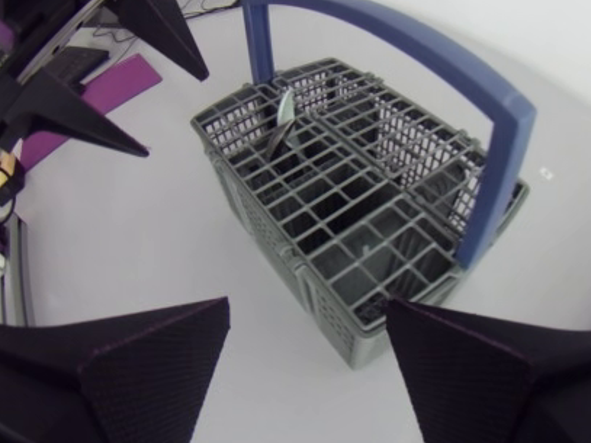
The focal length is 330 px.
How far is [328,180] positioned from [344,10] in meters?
0.098

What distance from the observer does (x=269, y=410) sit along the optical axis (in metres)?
0.228

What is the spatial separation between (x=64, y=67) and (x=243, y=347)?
98.1 cm

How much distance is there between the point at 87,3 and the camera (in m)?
0.124

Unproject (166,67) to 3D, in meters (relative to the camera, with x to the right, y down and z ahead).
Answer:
(-0.272, -0.318, 0.597)

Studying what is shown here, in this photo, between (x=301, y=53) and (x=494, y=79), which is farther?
(x=301, y=53)

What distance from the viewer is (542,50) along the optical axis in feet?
1.404

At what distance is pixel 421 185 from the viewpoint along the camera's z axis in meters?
0.182

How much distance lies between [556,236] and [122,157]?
1.875 feet

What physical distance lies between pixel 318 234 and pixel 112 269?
26.4 cm

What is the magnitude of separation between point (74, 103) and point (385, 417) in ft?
0.926

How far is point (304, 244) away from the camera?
0.176 metres

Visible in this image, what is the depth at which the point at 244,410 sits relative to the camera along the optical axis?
23.0 cm

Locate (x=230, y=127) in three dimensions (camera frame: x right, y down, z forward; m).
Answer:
(-0.050, -0.072, 0.242)

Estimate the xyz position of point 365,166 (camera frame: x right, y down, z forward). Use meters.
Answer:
(0.043, -0.034, 0.198)

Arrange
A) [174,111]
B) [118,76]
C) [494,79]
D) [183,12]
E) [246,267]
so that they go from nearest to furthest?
[494,79], [246,267], [174,111], [118,76], [183,12]

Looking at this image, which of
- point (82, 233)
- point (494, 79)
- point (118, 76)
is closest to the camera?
point (494, 79)

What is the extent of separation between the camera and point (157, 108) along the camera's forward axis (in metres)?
0.499

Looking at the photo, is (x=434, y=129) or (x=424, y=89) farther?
(x=424, y=89)

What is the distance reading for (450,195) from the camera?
0.577ft

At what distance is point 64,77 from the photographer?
678 mm

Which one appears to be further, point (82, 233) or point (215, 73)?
point (215, 73)

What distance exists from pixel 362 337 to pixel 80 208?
0.416 meters
